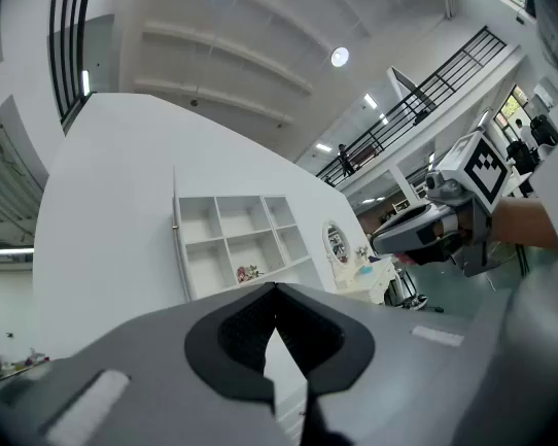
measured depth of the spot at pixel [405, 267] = 207.3cm
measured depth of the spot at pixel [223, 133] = 163.0cm
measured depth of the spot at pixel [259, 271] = 123.5cm
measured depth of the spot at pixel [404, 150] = 314.8cm
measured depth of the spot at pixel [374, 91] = 394.1cm
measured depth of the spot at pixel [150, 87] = 208.4cm
